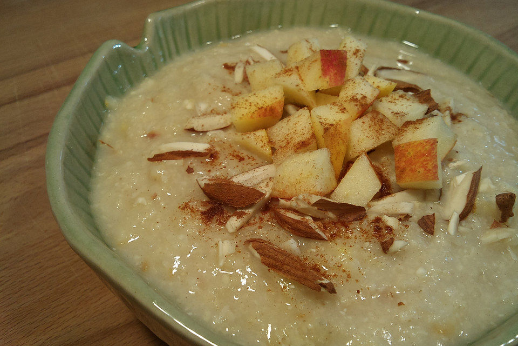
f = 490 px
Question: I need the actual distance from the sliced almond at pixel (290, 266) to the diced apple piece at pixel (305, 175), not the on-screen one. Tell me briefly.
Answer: That's roughly 2.2 cm.

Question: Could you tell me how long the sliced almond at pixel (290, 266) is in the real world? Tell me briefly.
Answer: It measures roughly 2.2 cm.

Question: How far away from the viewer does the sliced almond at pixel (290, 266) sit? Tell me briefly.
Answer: Around 10.5 cm.

